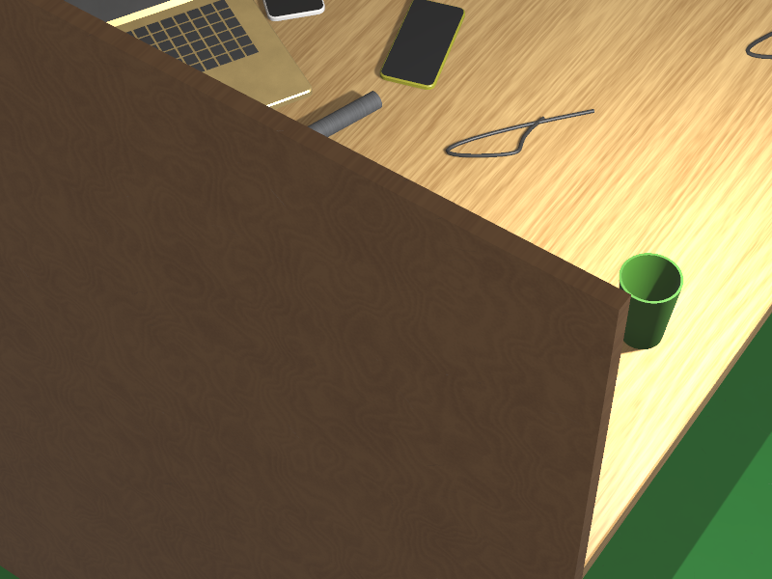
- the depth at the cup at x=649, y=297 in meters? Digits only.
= 2.13
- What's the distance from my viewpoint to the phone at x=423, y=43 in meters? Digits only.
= 2.42
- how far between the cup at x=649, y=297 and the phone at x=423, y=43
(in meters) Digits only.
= 0.51
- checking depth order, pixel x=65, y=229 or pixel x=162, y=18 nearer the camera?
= pixel x=65, y=229
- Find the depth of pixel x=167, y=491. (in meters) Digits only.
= 2.37
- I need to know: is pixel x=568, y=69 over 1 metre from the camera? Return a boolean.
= true
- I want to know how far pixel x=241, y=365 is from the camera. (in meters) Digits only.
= 2.01
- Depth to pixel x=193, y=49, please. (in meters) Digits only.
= 2.41
